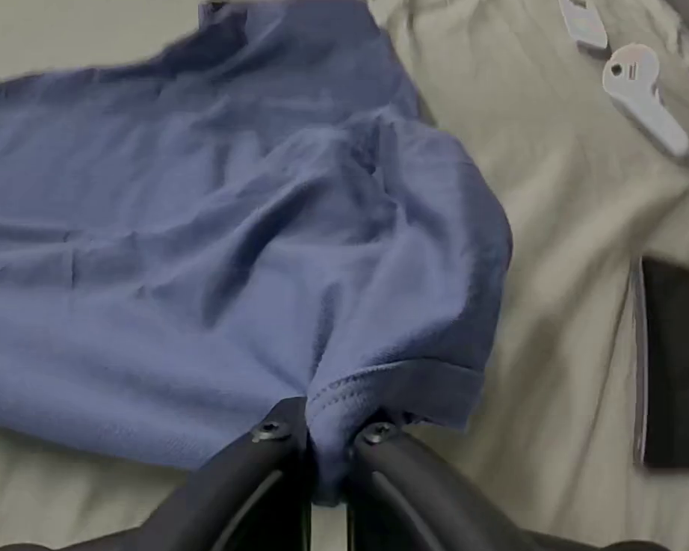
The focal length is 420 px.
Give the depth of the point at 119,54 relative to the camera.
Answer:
32.7 centimetres
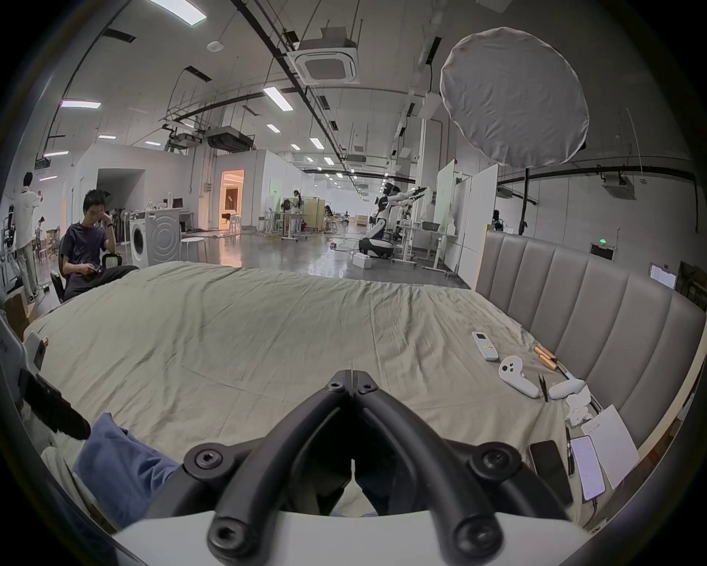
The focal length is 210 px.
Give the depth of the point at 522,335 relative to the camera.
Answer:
57.9 centimetres
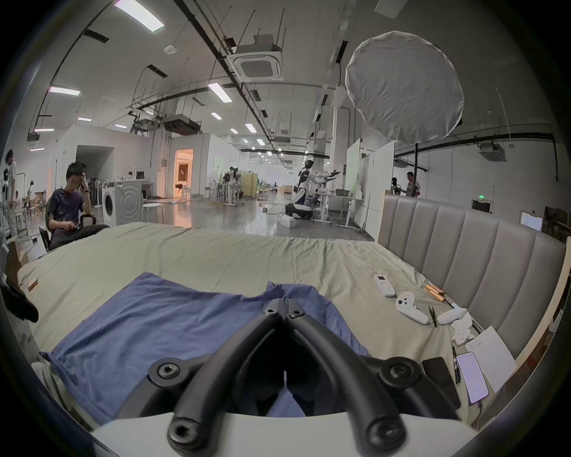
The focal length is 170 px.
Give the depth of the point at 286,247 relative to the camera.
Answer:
88.9 centimetres
